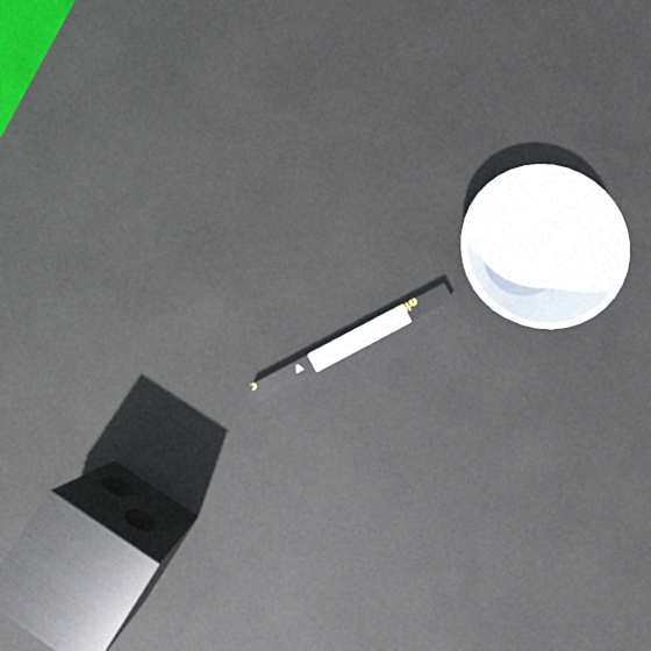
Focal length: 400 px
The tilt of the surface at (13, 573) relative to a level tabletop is 0°.
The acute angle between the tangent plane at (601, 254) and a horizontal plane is 59°.
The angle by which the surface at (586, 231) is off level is 52°.
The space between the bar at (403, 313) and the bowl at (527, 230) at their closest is 1.7cm.
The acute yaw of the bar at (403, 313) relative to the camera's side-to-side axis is 28°.
